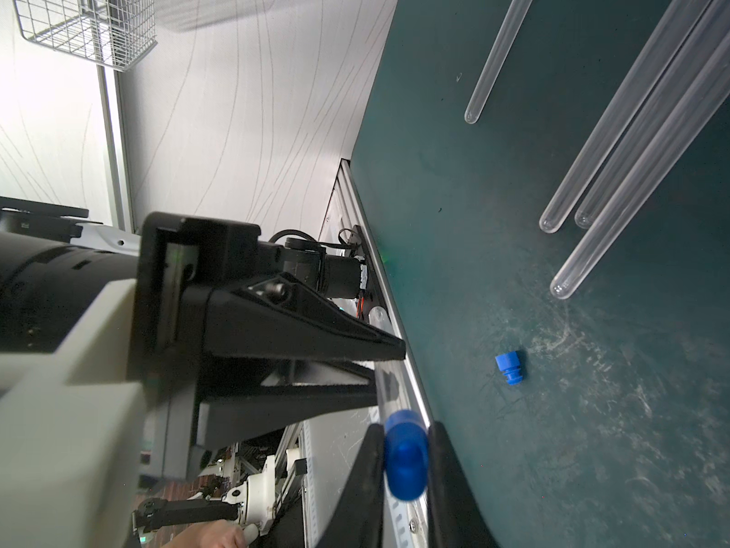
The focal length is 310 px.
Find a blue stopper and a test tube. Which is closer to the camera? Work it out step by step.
Blue stopper: pixel (404, 427), depth ≈ 8.6 cm
Test tube: pixel (721, 84), depth ≈ 14.5 cm
Compare the depths: 8.6 < 14.5
Closer to the camera: blue stopper
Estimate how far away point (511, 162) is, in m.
0.26
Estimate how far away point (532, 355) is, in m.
0.22
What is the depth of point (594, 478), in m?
0.18
